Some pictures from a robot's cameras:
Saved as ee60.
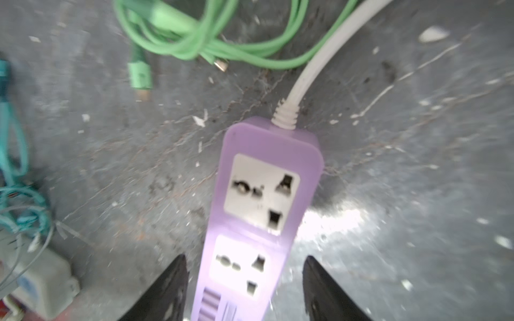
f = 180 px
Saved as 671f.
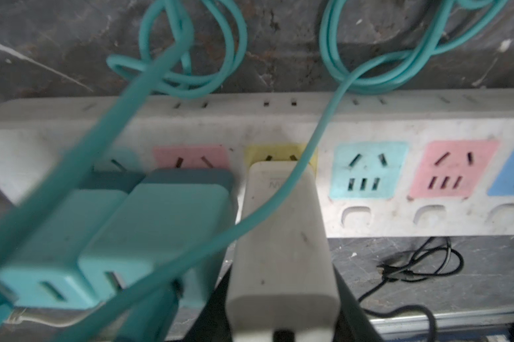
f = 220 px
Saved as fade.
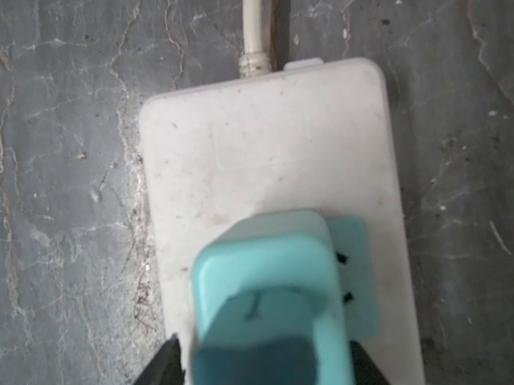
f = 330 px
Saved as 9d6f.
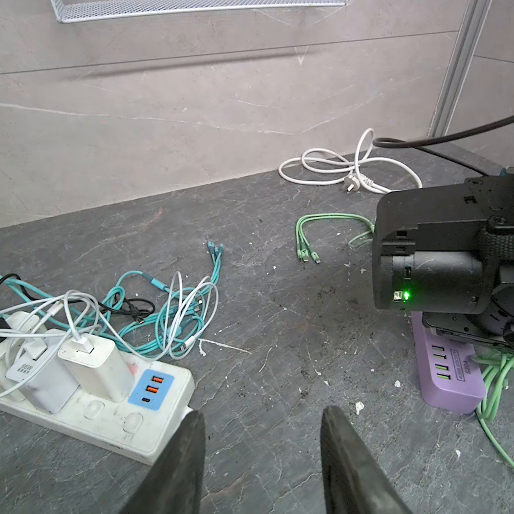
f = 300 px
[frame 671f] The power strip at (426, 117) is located 3.5 inches from the end effector's fingertips.
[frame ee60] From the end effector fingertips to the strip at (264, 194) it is 1.4 inches.
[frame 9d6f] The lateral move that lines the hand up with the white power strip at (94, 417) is 6.0 inches to the left.
